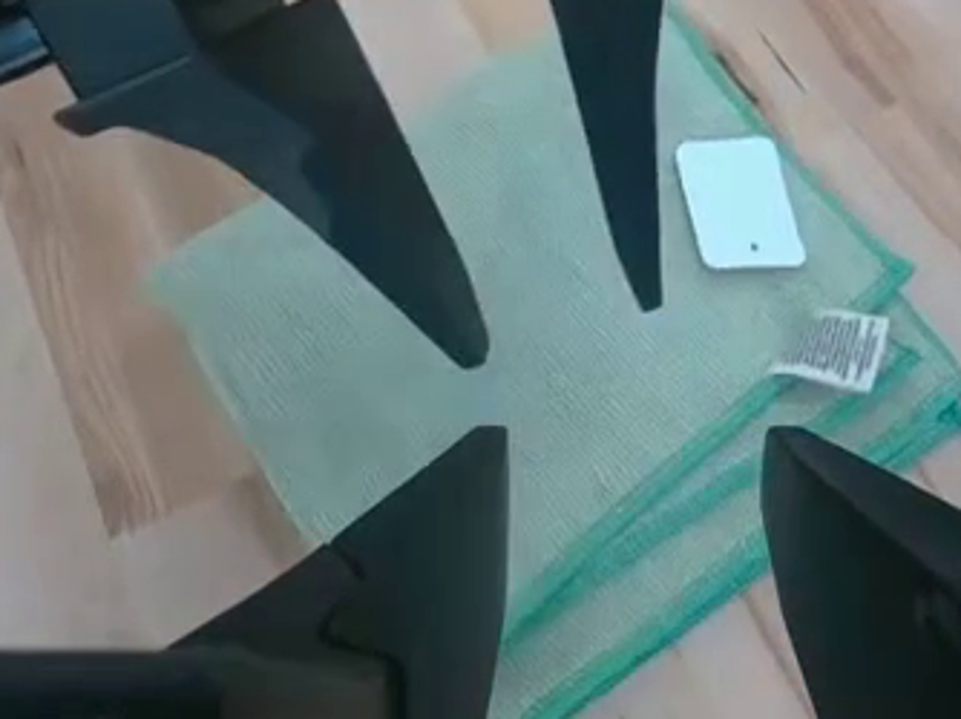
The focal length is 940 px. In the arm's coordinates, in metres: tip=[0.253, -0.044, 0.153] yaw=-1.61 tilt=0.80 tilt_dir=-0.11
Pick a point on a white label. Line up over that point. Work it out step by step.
White label: pixel (740, 202)
Spot straight below the gripper: (538, 619)
Offset right in the image ≈ 0.071 m
Offset up in the image ≈ 0.141 m
Image right, in the arm's axes = (cos(yaw), sin(yaw)) = (cos(-1.61), sin(-1.61)) = (-0.039, -0.999)
Image up, in the arm's axes = (-sin(yaw), cos(yaw)) = (0.999, -0.039)
Move = offset right · image right + offset up · image up = 0.071 · (-0.039, -0.999) + 0.141 · (0.999, -0.039) = (0.138, -0.076) m
New position = tip + move = (0.253, -0.044) + (0.138, -0.076) = (0.391, -0.120) m
Distance to move = √(0.138² + (-0.076)²) = 0.158 m
Lined up to begin with (within 0.02 m)? 0.158 ≥ 0.02, so no
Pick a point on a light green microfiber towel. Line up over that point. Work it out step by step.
Light green microfiber towel: pixel (315, 398)
Spot straight below the gripper: (538, 619)
Offset right in the image ≈ -0.070 m
Offset up in the image ≈ 0.064 m
Image right, in the arm's axes = (cos(yaw), sin(yaw)) = (cos(-1.61), sin(-1.61)) = (-0.039, -0.999)
Image up, in the arm's axes = (-sin(yaw), cos(yaw)) = (0.999, -0.039)
Move = offset right · image right + offset up · image up = -0.070 · (-0.039, -0.999) + 0.064 · (0.999, -0.039) = (0.067, 0.067) m
New position = tip + move = (0.253, -0.044) + (0.067, 0.067) = (0.320, 0.023) m
Distance to move = √(0.067² + 0.067²) = 0.095 m
Lined up to begin with (within 0.02 m)? 0.095 ≥ 0.02, so no
